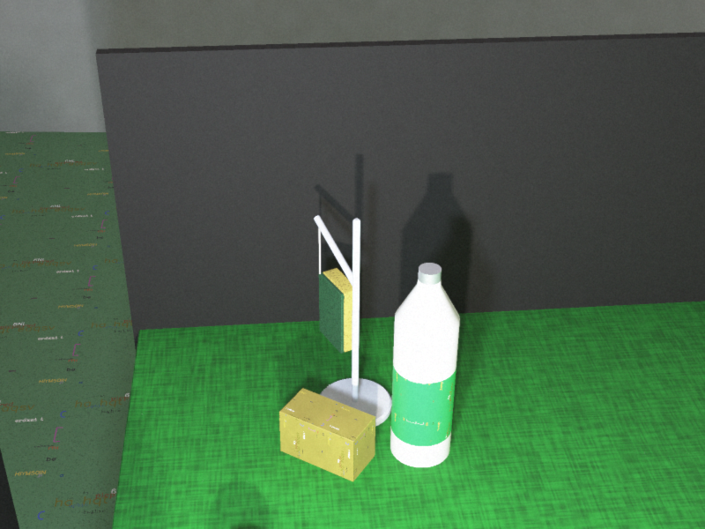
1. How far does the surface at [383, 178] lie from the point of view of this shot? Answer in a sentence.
The estimated depth of the surface at [383, 178] from the camera is 163 centimeters.
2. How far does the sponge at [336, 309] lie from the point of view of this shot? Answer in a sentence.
The estimated depth of the sponge at [336, 309] from the camera is 154 centimeters.
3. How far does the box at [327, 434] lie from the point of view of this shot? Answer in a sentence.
The estimated depth of the box at [327, 434] from the camera is 142 centimeters.
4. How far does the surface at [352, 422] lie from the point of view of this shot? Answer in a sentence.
The estimated depth of the surface at [352, 422] from the camera is 143 centimeters.
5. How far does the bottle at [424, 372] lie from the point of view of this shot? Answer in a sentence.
The estimated depth of the bottle at [424, 372] from the camera is 137 centimeters.
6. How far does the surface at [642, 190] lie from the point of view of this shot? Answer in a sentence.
The estimated depth of the surface at [642, 190] from the camera is 169 centimeters.
